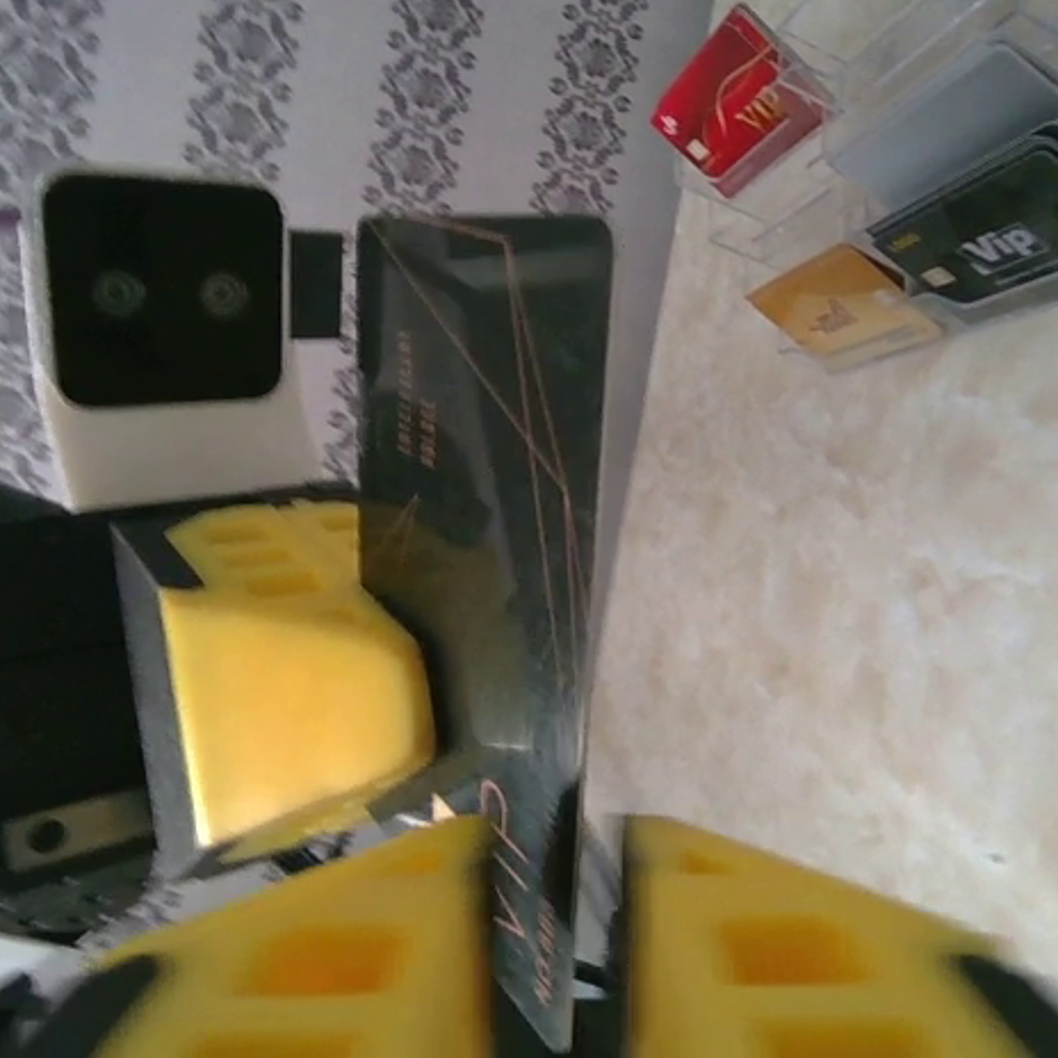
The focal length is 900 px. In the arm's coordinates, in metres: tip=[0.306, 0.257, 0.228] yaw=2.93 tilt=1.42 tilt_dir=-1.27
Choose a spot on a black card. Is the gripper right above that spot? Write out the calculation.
Black card: at (1013, 224)
Going straight down, the gripper lands at: (560, 859)
Offset right in the picture ≈ -0.046 m (measured in the arm's xy plane; from this camera angle, the point appears right of the landing spot)
Offset up in the picture ≈ 0.223 m
Picture right, in the arm's axes = (cos(yaw), sin(yaw)) = (cos(2.93), sin(2.93)) = (-0.978, 0.210)
Picture up, in the arm's axes = (-sin(yaw), cos(yaw)) = (-0.210, -0.978)
Move = offset right × picture right + offset up × picture up = -0.046 × (-0.978, 0.210) + 0.223 × (-0.210, -0.978) = (-0.002, -0.228) m
Goal = tip + move = (0.306, 0.257) + (-0.002, -0.228) = (0.304, 0.029) m
Length of the move = √((-0.002)² + (-0.228)²) = 0.228 m
Lined up (within 0.02 m)? 0.228 ≥ 0.02, so no
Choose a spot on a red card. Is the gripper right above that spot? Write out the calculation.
Red card: at (728, 112)
Going straight down, the gripper lands at: (560, 859)
Offset right in the picture ≈ -0.100 m (measured in the arm's xy plane; from this camera angle, the point appears right of the landing spot)
Offset up in the picture ≈ 0.340 m
Picture right, in the arm's axes = (cos(yaw), sin(yaw)) = (cos(2.93), sin(2.93)) = (-0.978, 0.210)
Picture up, in the arm's axes = (-sin(yaw), cos(yaw)) = (-0.210, -0.978)
Move = offset right × picture right + offset up × picture up = -0.100 × (-0.978, 0.210) + 0.340 × (-0.210, -0.978) = (0.026, -0.354) m
Goal = tip + move = (0.306, 0.257) + (0.026, -0.354) = (0.332, -0.097) m
Length of the move = √(0.026² + (-0.354)²) = 0.355 m
Lined up (within 0.02 m)? 0.355 ≥ 0.02, so no
